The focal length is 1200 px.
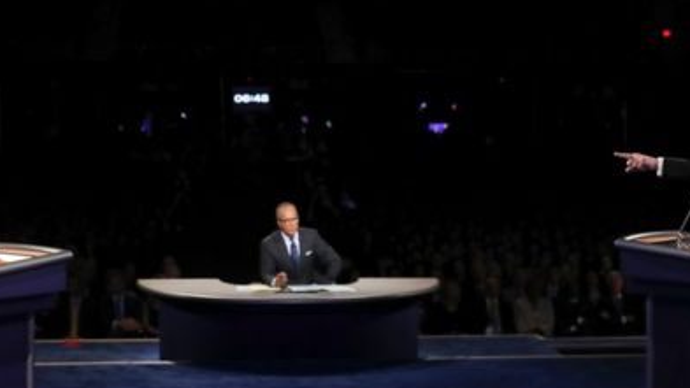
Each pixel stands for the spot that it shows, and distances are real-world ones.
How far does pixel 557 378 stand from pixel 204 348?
1.91 meters

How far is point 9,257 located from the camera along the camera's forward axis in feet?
13.3

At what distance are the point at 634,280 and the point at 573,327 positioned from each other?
406cm

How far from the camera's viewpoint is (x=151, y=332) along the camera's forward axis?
8.08 metres

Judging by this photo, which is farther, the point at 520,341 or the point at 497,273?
the point at 497,273

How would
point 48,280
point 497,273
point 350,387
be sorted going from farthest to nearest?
point 497,273, point 350,387, point 48,280

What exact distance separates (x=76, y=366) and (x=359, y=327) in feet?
5.04

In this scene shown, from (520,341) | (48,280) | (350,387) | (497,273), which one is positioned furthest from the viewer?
(497,273)

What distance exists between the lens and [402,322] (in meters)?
6.66

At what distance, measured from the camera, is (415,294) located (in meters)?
6.66

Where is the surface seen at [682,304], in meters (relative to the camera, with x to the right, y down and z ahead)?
(1.13, 0.37, 4.05)

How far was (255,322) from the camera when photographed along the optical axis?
258 inches

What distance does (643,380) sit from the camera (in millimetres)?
6111

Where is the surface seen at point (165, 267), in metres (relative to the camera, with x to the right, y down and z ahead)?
(-1.31, 0.54, 8.82)

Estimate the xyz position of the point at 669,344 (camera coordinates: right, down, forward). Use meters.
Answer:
(1.10, 0.51, 4.09)

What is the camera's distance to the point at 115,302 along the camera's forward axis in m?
8.27

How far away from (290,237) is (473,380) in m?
1.64

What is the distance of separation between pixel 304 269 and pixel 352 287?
1.38 feet

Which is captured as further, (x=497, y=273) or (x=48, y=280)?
(x=497, y=273)

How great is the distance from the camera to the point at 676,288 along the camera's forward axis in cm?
403

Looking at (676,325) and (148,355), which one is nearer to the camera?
(676,325)

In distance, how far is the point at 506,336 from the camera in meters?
7.54

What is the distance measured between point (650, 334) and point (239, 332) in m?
2.93
